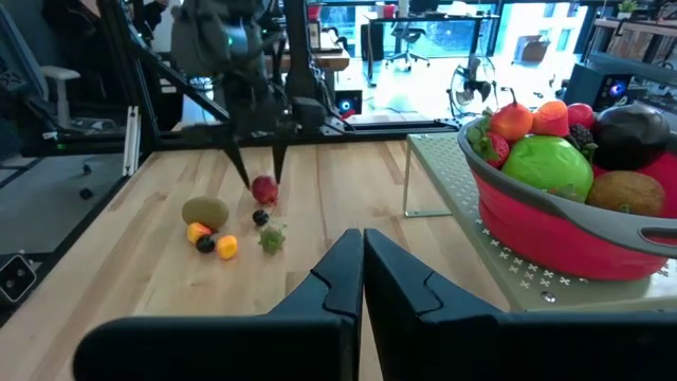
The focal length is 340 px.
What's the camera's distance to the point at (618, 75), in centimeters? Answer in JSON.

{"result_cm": 279.3}

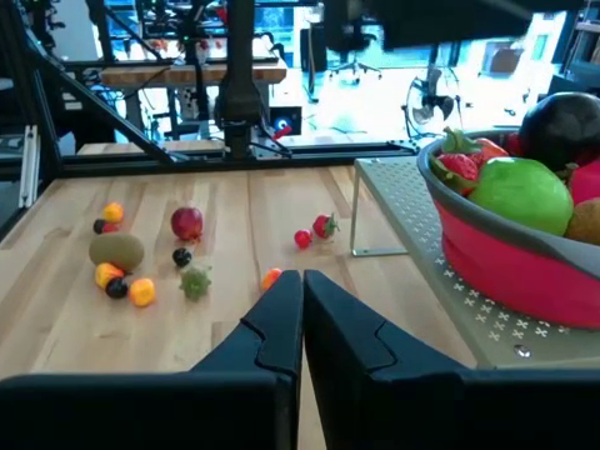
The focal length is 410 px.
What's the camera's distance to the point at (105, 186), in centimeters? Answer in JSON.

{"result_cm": 72.9}

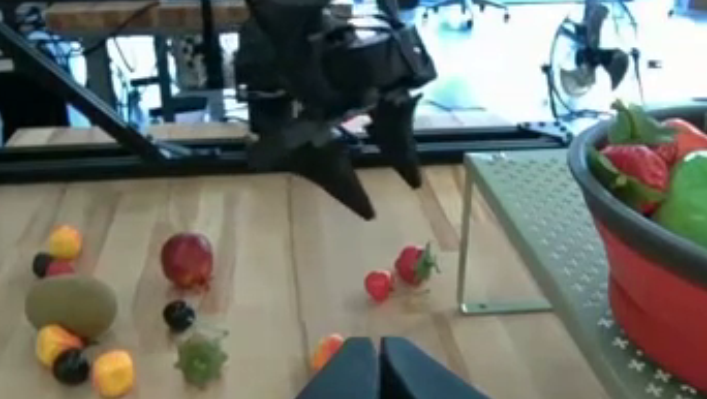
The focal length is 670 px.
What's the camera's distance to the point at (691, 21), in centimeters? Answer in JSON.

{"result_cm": 372.7}

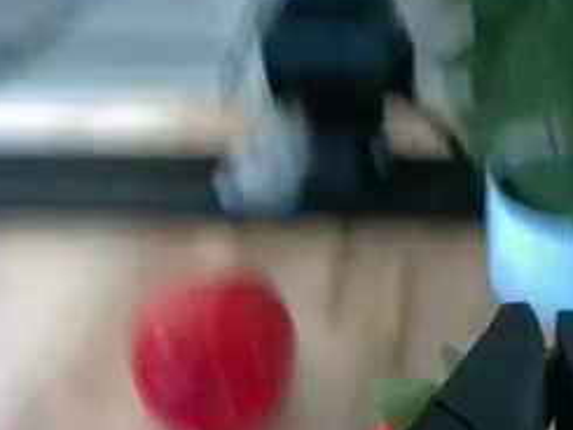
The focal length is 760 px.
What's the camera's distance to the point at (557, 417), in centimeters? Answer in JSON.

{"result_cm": 8.5}

